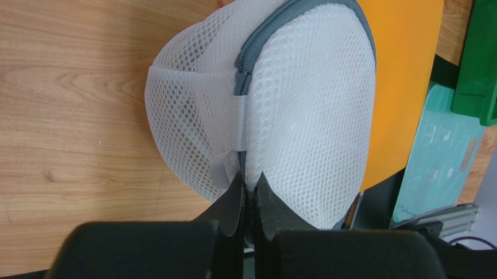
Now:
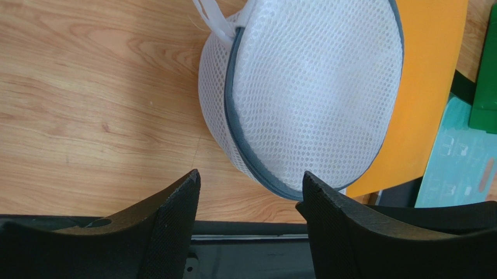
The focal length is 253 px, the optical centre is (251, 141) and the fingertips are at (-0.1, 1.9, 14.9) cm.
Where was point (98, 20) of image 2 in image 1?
[13, 58]
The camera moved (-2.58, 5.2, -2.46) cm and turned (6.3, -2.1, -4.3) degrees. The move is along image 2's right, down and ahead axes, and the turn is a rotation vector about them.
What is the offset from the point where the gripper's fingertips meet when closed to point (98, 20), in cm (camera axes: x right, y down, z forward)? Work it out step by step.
In image 1: (13, 58)
Lens distortion: small
Corrected for the turn = (13, 58) rotated by (-6.3, 2.1, 4.3) degrees = (42, 74)
Parallax in x = 42 - 98 = -56 px
Pixels from centre = 42 - 251 = -209 px
Depth = (focal length * move right - pixels from centre * move ahead) / parallax = (253 * (-2.58) - (-209) * (-2.46)) / (-56) = (-652.74 - 514.14) / (-56) = -1166.88 / (-56) = 20.8 cm
Right of the camera ≈ -12.8 cm
Down from the camera ≈ -10.2 cm
Offset = (right, down, depth) - fingertips = (-12.8, -10.2, 20.8) - (-0.1, 1.9, 14.9) = (-12.7, -12.1, 5.9) cm
Between the fingers? no
